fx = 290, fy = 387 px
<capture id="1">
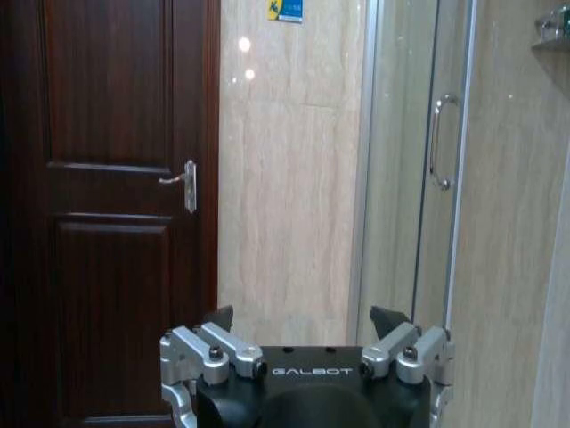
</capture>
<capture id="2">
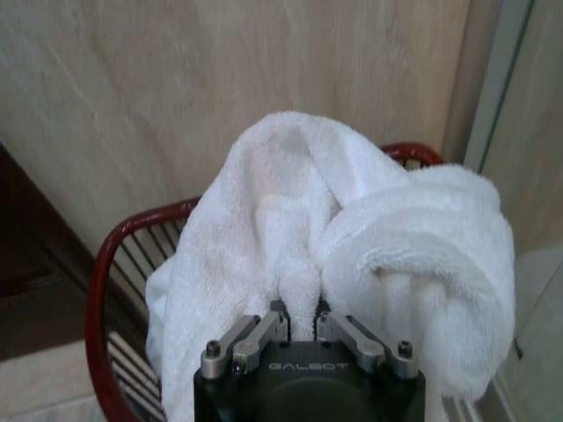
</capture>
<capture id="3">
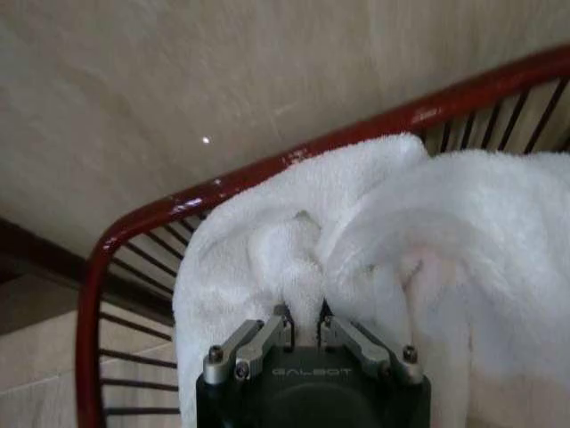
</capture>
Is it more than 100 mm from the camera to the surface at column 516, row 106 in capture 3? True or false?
True
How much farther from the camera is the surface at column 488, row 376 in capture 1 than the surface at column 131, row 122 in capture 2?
910 mm
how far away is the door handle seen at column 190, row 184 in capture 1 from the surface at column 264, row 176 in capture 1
293 mm
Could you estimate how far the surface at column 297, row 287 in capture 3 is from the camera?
188 mm
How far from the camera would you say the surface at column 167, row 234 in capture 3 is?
282 mm
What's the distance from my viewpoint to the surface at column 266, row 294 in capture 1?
1079 mm
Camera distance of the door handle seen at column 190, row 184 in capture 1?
1097 mm
